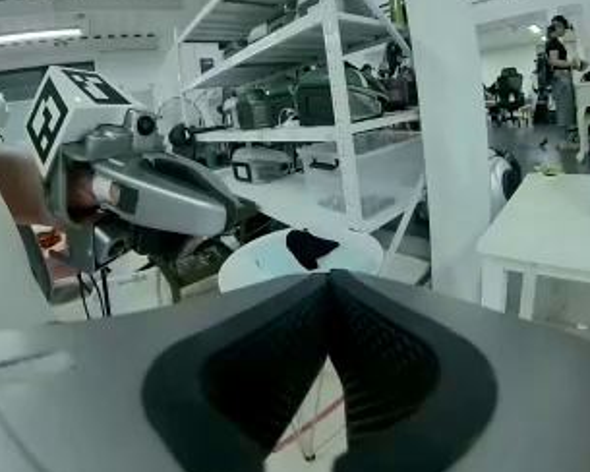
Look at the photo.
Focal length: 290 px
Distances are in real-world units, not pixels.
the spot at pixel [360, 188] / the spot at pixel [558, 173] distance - 73 centimetres.
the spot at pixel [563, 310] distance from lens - 112 centimetres.
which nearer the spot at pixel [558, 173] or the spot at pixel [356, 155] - The spot at pixel [558, 173].
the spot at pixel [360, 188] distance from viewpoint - 115 centimetres.
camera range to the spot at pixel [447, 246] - 129 centimetres.
